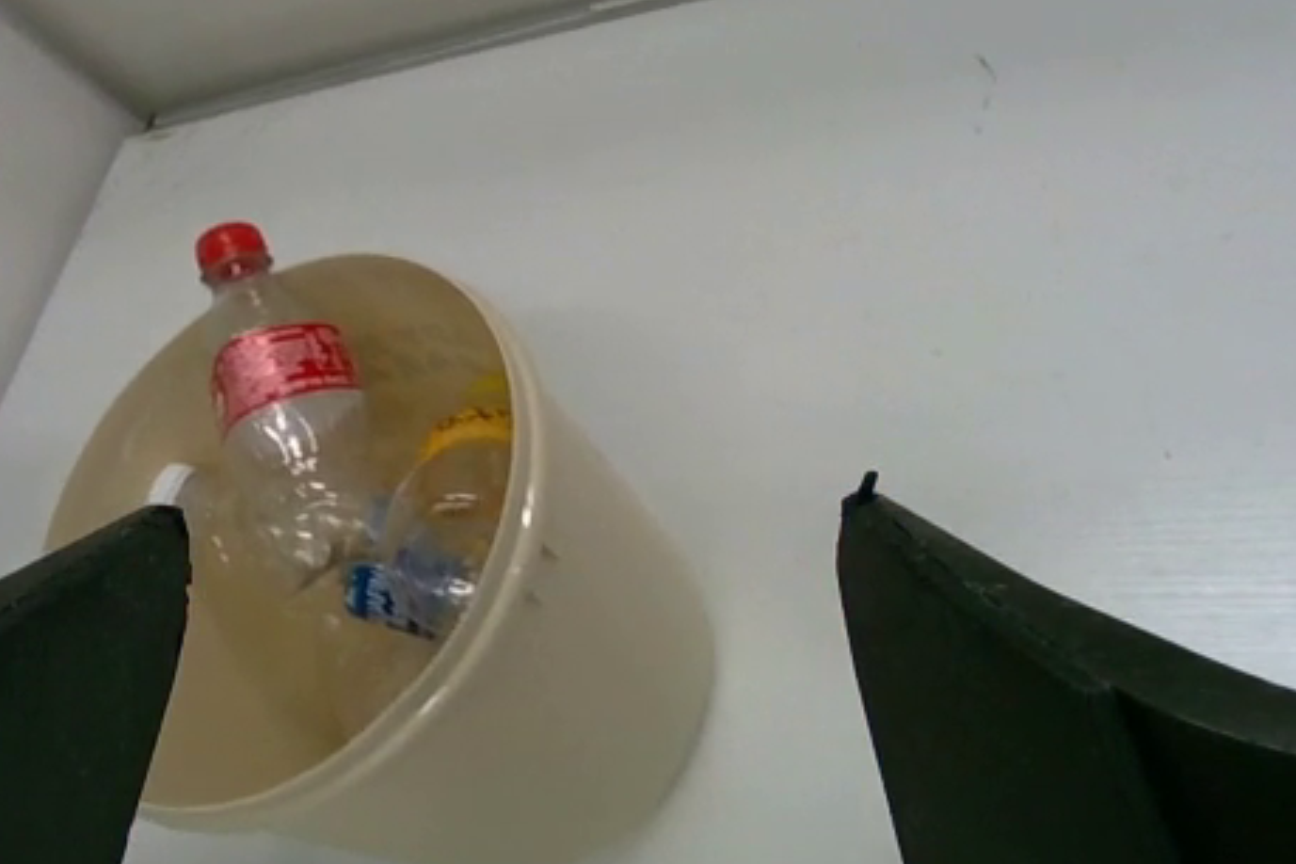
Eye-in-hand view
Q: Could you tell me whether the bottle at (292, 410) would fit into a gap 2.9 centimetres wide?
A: No.
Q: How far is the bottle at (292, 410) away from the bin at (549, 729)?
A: I get 15.9 centimetres.
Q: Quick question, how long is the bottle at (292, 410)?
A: It's 15.3 centimetres long.
